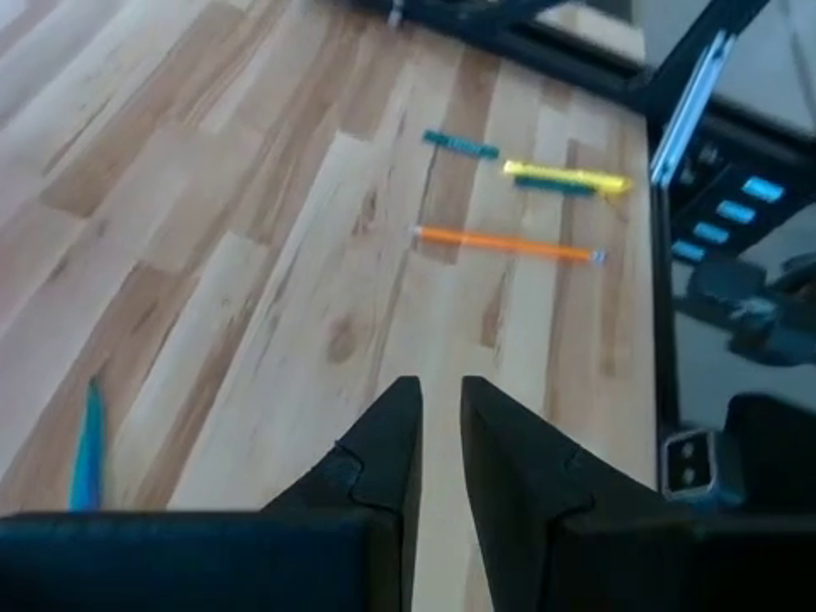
**Question:** Please tell me the depth of the orange pencil as seen from the camera. (Unit: centimeters)
**Answer:** approximately 46.2 centimetres

**Question:** Is the arm lined up on the orange pencil, give or take 3 centimetres? (yes/no)
**Answer:** no

